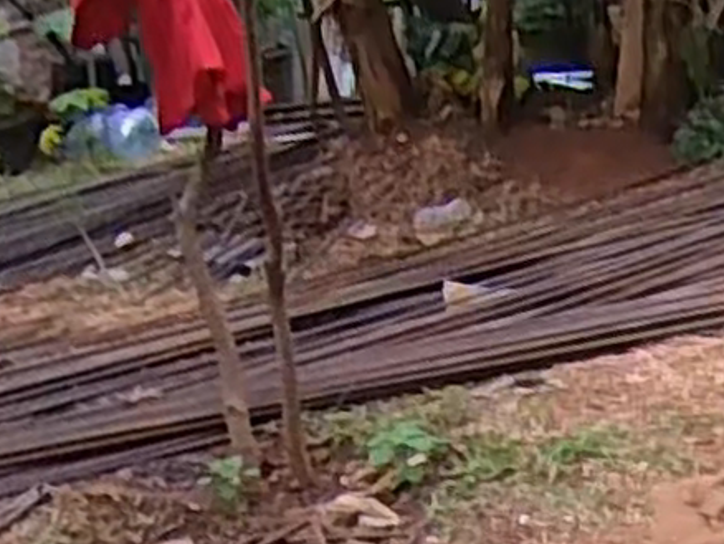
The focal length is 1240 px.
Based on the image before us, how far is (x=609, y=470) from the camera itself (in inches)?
66.68

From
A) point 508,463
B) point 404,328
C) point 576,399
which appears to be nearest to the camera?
point 508,463

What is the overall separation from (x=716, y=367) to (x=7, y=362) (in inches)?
52.09

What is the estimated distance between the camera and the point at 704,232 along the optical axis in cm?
261.8

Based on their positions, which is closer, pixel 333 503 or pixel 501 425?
pixel 333 503

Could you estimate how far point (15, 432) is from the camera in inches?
79.18

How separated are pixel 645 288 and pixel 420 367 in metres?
0.56

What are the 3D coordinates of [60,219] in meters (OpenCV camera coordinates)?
(-0.663, -0.114, 2.790)

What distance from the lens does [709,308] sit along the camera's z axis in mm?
2341

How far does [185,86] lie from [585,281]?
1.04 m

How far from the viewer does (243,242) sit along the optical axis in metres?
2.95

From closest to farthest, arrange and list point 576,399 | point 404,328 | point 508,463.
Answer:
point 508,463, point 576,399, point 404,328

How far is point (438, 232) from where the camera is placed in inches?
116.70

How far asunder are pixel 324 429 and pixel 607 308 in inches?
27.33

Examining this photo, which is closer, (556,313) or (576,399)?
(576,399)

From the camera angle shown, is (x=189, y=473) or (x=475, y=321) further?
(x=475, y=321)

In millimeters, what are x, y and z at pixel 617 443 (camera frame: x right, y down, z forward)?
(373, 251, 1779)

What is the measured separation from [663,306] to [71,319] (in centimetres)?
124.5

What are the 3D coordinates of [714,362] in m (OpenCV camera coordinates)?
(0.596, 0.153, 2.054)

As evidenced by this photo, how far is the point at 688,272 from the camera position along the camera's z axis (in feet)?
8.14

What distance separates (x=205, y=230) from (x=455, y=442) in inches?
49.07

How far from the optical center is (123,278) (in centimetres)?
277.9

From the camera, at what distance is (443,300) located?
2.40 metres
